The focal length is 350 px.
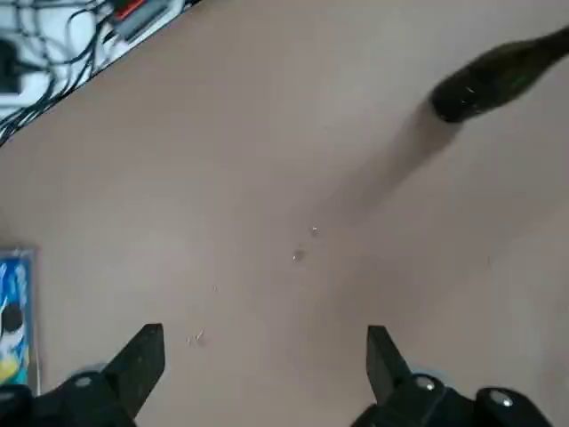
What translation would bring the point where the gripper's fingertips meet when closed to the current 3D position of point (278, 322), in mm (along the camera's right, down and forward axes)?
(-5, 133, 453)

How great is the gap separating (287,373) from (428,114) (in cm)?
53.5

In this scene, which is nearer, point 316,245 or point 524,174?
point 316,245

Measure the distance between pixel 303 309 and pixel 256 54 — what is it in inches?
17.77

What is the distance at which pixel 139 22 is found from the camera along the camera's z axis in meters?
0.565

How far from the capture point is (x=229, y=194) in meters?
0.593

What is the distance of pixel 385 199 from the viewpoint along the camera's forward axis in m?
0.626

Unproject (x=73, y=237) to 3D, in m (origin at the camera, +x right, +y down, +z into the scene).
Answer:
(-0.350, 0.032, 0.564)

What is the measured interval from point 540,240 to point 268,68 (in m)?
0.611

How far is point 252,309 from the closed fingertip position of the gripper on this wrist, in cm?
46.3

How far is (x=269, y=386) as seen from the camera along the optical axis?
2.005 ft

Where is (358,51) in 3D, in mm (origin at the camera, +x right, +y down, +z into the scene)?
(130, -299, 612)

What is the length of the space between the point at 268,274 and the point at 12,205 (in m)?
0.431

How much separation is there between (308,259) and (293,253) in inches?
1.07

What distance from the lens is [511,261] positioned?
659 millimetres

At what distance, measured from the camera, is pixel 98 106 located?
1.850 ft

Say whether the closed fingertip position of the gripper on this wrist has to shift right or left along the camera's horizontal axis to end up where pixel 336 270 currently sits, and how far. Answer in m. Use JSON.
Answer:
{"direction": "right", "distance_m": 0.099}

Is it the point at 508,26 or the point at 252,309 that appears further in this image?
the point at 508,26

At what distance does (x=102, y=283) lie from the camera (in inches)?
22.52

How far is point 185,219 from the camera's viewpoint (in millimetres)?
585

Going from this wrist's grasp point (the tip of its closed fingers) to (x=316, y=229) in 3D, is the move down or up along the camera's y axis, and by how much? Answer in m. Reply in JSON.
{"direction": "up", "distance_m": 0.030}

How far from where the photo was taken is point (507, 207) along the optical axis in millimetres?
655

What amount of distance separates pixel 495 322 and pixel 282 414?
440 millimetres

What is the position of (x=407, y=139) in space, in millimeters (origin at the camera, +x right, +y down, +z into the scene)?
(222, -145, 628)

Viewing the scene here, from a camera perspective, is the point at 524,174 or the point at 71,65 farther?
the point at 524,174
